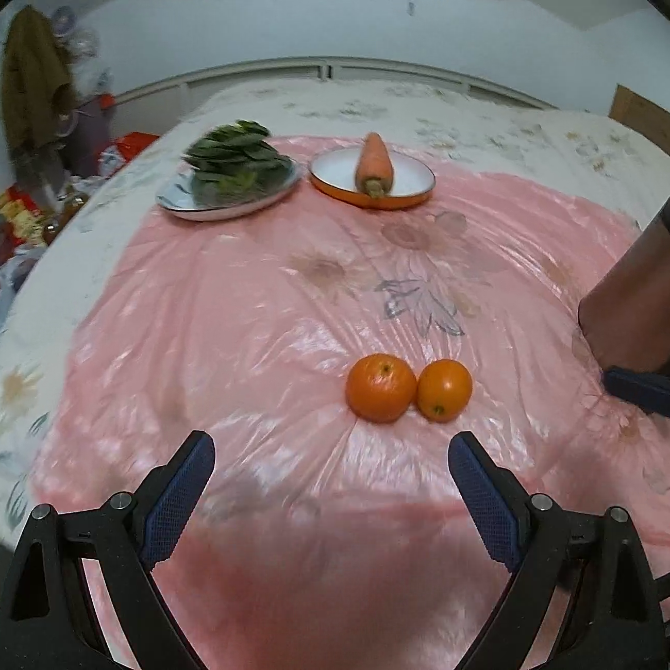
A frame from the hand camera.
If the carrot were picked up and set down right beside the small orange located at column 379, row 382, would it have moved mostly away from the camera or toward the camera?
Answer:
Toward the camera
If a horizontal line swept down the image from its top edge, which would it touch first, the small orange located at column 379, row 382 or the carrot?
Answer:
The carrot
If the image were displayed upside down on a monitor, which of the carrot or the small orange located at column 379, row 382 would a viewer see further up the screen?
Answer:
The small orange
